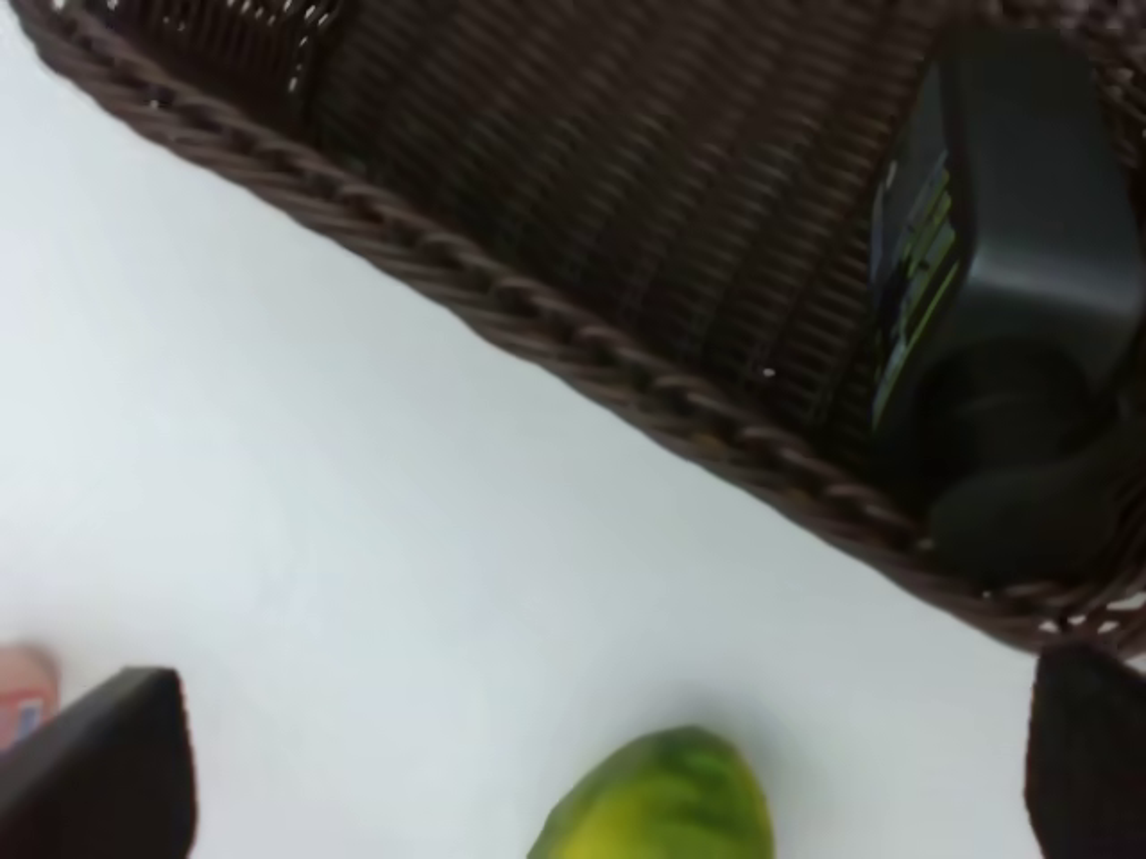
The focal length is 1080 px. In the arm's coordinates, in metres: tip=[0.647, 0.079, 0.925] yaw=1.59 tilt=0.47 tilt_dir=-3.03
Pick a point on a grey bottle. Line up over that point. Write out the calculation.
Grey bottle: pixel (1003, 233)
Where the gripper would land: (616, 595)
Offset right in the picture ≈ 0.073 m
Offset up in the picture ≈ 0.076 m
Picture right, in the arm's axes = (cos(yaw), sin(yaw)) = (cos(1.59), sin(1.59)) = (-0.019, 1.000)
Picture up, in the arm's axes = (-sin(yaw), cos(yaw)) = (-1.000, -0.019)
Move = offset right * picture right + offset up * picture up = 0.073 * (-0.019, 1.000) + 0.076 * (-1.000, -0.019) = (-0.077, 0.072) m
Target = tip + move = (0.647, 0.079) + (-0.077, 0.072) = (0.570, 0.151) m
Length of the move = sqrt((-0.077)^2 + 0.072^2) = 0.105 m
Lined up to begin with (within 0.02 m)? 0.105 >= 0.02, so no
